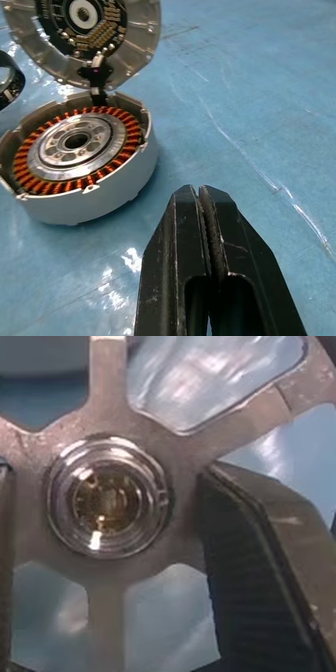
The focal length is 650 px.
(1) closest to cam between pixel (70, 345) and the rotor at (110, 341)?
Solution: rotor at (110, 341)
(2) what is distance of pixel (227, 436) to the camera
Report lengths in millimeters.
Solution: 97
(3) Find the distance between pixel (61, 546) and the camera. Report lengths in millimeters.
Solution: 97
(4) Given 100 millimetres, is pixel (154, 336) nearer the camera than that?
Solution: No.
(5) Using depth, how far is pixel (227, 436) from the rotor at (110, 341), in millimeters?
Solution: 22
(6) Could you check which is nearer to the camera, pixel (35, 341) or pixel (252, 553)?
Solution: pixel (252, 553)
